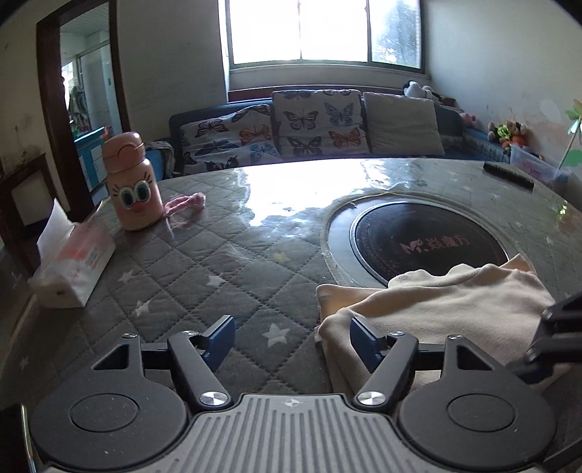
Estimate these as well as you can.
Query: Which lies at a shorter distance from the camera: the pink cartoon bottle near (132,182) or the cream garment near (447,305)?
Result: the cream garment
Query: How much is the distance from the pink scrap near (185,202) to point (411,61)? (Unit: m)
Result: 3.083 m
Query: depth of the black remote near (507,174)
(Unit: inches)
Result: 21.1 in
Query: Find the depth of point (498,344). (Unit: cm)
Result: 16.1 cm
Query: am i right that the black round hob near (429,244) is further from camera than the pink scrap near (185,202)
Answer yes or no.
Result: no
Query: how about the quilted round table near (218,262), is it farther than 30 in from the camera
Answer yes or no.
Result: no
